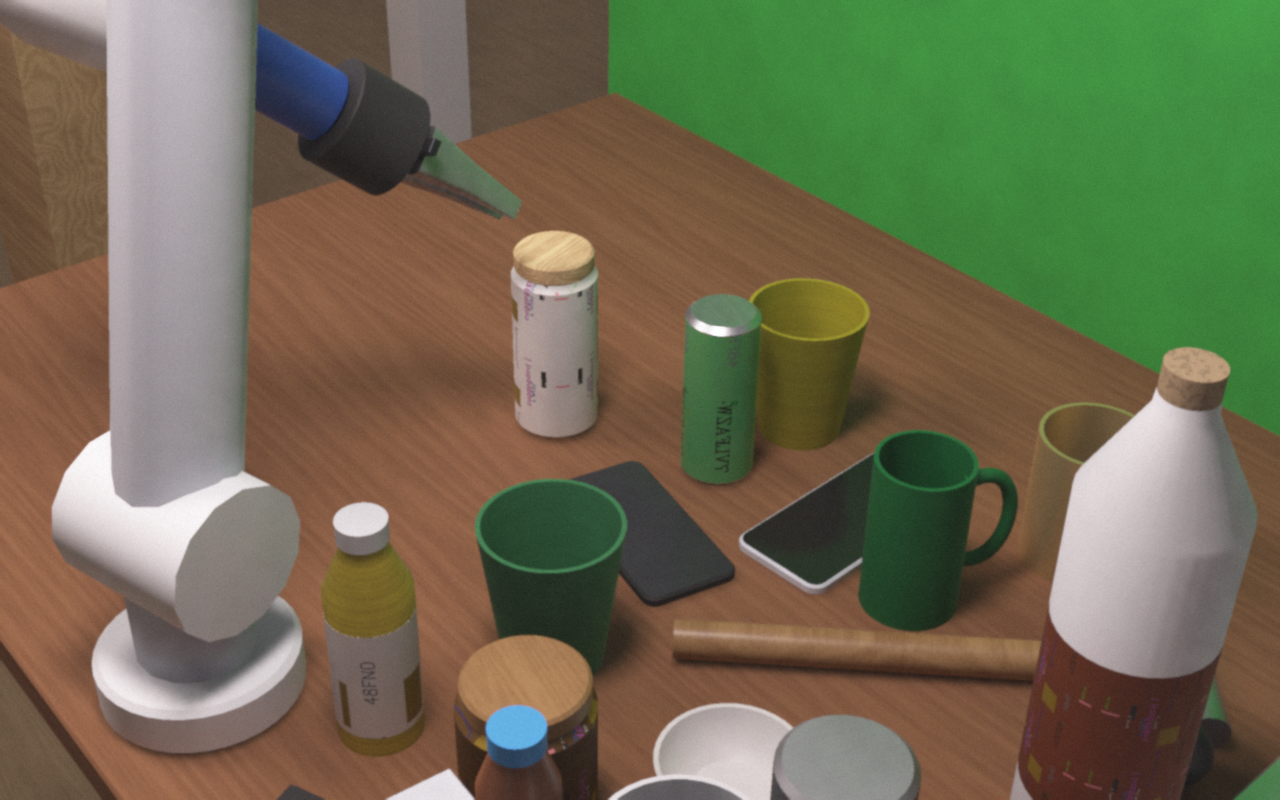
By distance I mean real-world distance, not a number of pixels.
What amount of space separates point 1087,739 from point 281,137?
282.8cm

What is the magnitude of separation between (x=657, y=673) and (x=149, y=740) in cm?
30.7

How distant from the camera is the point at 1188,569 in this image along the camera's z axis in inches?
30.93

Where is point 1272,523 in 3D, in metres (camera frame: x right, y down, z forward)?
(0.448, 0.087, 1.181)

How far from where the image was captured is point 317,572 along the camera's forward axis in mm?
1122

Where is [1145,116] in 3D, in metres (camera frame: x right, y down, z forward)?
(0.383, -0.215, 1.264)

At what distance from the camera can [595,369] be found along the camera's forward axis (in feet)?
4.06

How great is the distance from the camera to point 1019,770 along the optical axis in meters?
0.93

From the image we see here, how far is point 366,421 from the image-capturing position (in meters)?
1.27

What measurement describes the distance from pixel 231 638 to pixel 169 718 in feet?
0.19

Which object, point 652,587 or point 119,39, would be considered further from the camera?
point 652,587

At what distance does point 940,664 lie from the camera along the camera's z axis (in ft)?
3.39

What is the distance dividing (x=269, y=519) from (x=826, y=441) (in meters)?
0.46

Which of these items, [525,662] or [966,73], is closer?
[525,662]

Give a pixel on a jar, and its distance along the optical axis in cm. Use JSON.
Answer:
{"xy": [539, 688], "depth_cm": 88.8}

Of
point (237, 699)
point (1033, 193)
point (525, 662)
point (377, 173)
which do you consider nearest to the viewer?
point (525, 662)

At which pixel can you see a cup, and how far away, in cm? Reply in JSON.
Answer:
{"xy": [807, 366], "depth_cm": 119.2}

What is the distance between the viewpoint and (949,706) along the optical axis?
40.35 inches

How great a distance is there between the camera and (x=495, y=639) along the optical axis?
3.508 feet
